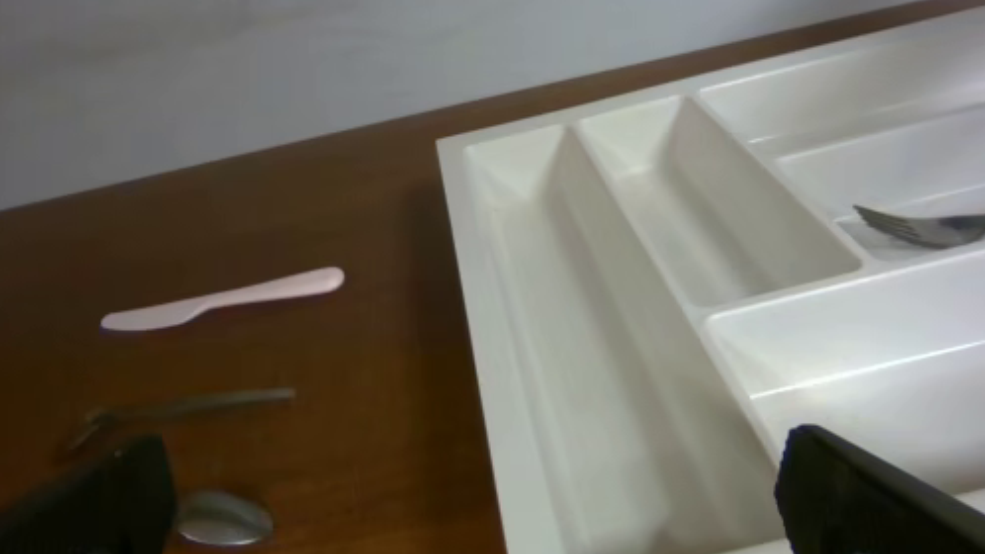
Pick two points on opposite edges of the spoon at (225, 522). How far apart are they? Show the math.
Physical size ≈ 2.2 cm
Endpoints: (225, 493), (225, 545)
Apparent size = 545 − 493 = 52 px
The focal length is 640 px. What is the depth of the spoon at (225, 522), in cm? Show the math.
Distance from the camera = focal length × physical size ÷ apparent size = 640 × 2.2 ÷ 52 = 27.1 cm
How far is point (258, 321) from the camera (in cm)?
40.1
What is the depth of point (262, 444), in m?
0.321
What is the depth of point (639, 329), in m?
0.324
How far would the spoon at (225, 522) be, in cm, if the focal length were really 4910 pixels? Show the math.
Distance from the camera = focal length × physical size ÷ apparent size = 4910 × 2.2 ÷ 52 = 207.7 cm
